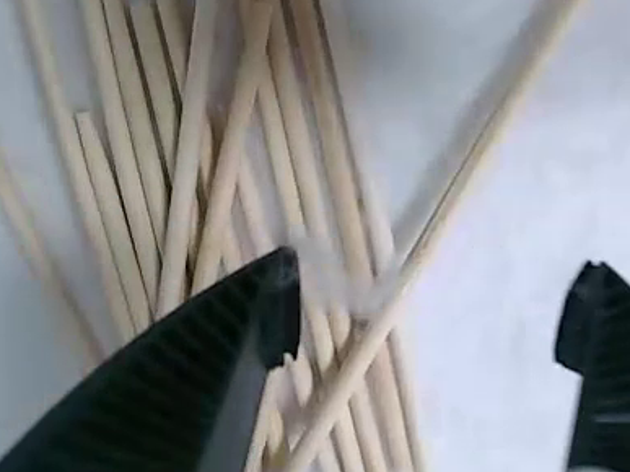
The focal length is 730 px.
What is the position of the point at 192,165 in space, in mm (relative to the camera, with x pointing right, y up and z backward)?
(-31, 18, -189)

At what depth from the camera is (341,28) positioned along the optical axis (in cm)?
18.1

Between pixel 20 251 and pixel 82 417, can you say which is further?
pixel 20 251

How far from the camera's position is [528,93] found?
0.596ft

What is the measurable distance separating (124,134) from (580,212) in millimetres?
119

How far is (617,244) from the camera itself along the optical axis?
18.7 cm

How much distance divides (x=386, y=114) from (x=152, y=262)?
73 mm

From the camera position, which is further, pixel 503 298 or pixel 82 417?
pixel 503 298

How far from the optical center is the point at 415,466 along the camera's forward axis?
20.1 cm

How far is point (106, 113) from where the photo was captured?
191 millimetres

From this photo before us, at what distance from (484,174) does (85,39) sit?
0.108 m

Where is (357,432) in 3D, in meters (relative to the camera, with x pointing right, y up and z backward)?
(0.011, -0.052, -0.201)

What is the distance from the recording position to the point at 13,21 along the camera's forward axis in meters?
0.190

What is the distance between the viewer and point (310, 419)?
200mm

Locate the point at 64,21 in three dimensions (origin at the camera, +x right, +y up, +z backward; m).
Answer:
(-0.064, 0.055, -0.189)

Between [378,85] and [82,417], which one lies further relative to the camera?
[378,85]

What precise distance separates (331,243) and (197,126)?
0.046 meters

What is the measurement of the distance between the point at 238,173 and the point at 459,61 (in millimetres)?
64

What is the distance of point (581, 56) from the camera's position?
0.587ft

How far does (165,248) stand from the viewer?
0.196 meters

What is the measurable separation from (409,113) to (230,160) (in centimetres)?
4.7
